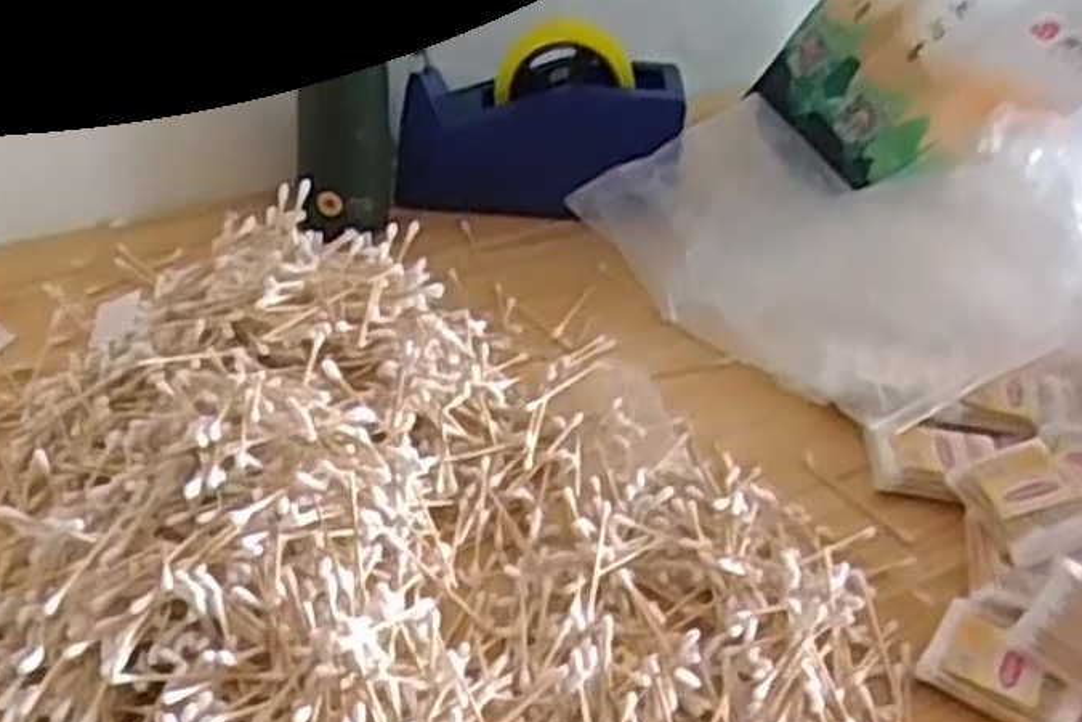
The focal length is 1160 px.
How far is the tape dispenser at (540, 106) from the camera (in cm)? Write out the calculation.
Opposite edges: (398, 119), (686, 119)
Actual span ≈ 20.5 cm
Span in pixels = 686 - 398 = 288 px
Distance = focal length · actual span / span in pixels = 1160 · 20.5 / 288 = 82.6 cm
